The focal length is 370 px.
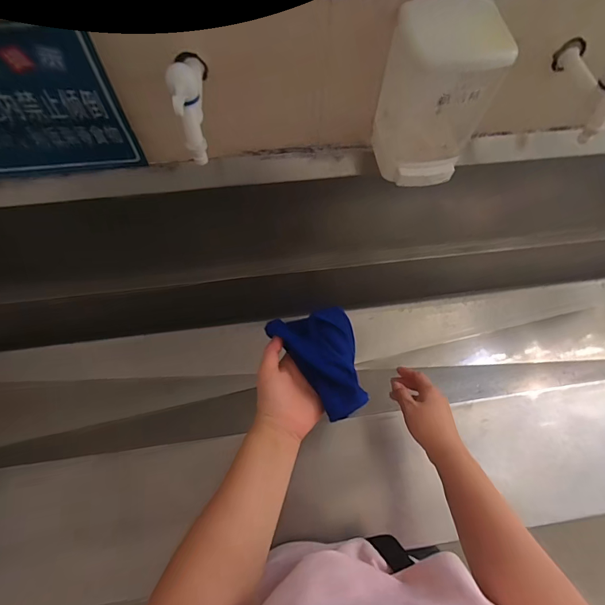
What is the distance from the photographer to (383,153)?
0.525 metres

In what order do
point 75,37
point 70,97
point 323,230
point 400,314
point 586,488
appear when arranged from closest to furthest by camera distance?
point 75,37 → point 70,97 → point 586,488 → point 323,230 → point 400,314

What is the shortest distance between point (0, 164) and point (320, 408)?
54.3 cm

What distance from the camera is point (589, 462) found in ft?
1.993

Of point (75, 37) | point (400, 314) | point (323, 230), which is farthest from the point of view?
point (400, 314)

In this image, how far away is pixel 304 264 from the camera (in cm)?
83.8

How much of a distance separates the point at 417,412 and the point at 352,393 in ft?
0.308

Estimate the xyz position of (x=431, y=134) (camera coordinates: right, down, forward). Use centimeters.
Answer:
(18.3, -23.9, 52.3)

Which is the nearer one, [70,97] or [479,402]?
[70,97]

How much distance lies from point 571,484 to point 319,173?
2.117 ft

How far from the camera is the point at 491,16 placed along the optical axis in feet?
1.337

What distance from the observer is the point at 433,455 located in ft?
1.486

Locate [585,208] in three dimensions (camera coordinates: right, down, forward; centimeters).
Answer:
(65.6, -21.7, 85.5)

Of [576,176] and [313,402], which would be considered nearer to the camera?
[313,402]

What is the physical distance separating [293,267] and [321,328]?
1.306 feet

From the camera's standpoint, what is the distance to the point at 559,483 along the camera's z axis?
0.599 metres

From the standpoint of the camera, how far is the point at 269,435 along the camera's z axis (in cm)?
41.2

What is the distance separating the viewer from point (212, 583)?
12.70 inches

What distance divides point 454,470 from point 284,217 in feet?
1.847

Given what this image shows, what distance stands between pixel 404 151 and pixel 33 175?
21.01 inches

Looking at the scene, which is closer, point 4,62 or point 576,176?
point 4,62

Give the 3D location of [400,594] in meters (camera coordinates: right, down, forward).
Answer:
(0.070, 0.208, 0.263)

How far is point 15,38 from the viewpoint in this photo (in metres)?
0.377
